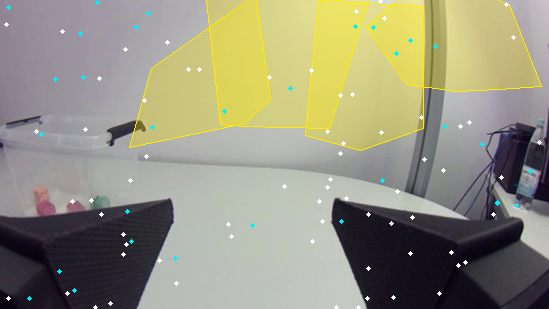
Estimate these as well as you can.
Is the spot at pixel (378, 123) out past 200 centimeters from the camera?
no
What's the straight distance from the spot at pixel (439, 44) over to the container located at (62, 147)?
roughly 84.5 centimeters
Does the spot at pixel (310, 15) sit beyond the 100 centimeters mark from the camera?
no
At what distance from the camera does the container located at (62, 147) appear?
roughly 26.4 centimeters
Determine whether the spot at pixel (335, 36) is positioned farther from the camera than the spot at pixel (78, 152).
yes
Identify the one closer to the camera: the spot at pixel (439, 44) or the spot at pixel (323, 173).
the spot at pixel (439, 44)
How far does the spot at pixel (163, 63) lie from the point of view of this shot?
roughly 69.5 centimeters
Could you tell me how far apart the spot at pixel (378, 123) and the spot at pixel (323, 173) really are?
roughly 28.0 centimeters
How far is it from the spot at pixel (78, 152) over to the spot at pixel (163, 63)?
roughly 49.2 centimeters
